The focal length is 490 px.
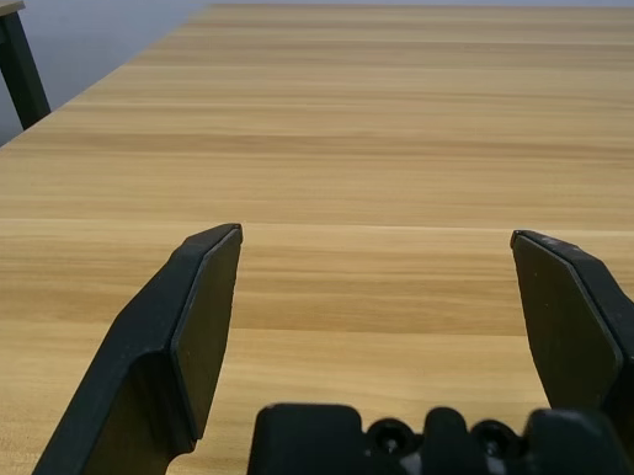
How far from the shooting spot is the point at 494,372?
20.5 centimetres

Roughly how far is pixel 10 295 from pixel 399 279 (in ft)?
0.661

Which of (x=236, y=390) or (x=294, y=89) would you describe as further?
(x=294, y=89)

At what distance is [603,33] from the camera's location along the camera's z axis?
0.705 meters

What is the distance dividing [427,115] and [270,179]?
185mm

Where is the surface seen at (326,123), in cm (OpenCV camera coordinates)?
(0.9, -10.5, 44.7)

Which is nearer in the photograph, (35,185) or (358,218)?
(358,218)

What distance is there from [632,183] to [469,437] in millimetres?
346

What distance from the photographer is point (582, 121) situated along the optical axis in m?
0.430

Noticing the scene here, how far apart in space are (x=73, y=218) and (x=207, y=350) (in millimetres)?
266

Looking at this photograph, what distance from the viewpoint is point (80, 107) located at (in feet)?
1.652

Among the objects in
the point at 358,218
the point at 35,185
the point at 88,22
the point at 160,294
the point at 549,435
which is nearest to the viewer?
the point at 549,435

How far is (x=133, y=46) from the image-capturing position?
1.021 metres

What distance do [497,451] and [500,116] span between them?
0.436m

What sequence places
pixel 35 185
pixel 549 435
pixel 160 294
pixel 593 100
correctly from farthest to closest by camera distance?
pixel 593 100, pixel 35 185, pixel 160 294, pixel 549 435

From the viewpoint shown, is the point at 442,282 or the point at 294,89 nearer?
the point at 442,282

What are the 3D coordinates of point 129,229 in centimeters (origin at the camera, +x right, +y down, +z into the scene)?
(-11.6, -0.5, 30.9)

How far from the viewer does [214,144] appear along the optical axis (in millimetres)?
414

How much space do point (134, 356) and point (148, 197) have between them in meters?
0.284

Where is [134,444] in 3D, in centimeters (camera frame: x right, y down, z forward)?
(-2.8, 3.1, 7.6)

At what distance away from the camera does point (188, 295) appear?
89 millimetres

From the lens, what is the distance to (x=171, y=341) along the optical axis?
79 mm

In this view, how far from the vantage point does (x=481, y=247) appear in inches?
10.95
